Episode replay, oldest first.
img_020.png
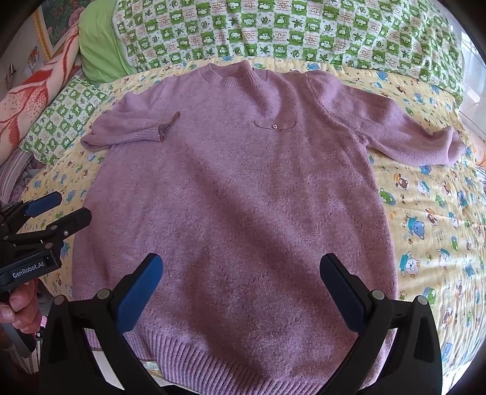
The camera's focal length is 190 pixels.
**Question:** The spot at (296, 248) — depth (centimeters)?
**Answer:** The spot at (296, 248) has a depth from the camera of 17 cm.

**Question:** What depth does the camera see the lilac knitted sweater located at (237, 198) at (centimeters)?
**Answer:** The picture puts the lilac knitted sweater located at (237, 198) at a depth of 22 cm.

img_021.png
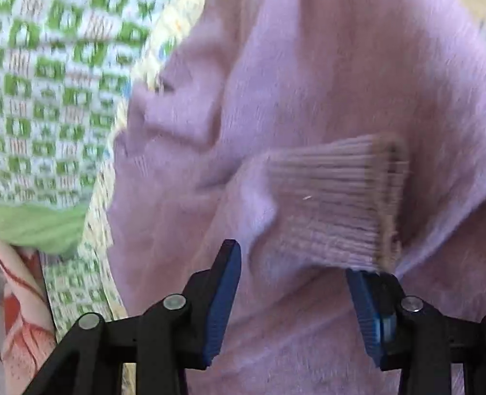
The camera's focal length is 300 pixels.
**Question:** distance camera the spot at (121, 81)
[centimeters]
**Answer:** The spot at (121, 81) has a depth from the camera of 38 cm.

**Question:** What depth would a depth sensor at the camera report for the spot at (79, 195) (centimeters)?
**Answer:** Relative to the camera, the spot at (79, 195) sits at a depth of 57 cm.

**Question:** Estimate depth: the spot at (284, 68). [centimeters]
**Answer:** Measured from the camera, the spot at (284, 68) is 15 cm away.

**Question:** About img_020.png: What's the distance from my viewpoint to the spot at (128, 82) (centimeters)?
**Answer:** The distance from the camera to the spot at (128, 82) is 45 cm.

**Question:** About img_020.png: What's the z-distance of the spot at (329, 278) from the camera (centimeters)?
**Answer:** The distance from the camera to the spot at (329, 278) is 9 cm.

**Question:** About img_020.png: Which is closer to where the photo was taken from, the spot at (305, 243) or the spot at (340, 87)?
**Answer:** Between the spot at (305, 243) and the spot at (340, 87), the one closer to the camera is the spot at (305, 243).

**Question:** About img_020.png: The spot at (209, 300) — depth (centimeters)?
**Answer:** The spot at (209, 300) appears at a camera distance of 16 cm.

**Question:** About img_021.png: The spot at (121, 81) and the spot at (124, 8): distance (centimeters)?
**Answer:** The spot at (121, 81) and the spot at (124, 8) are 11 cm apart.

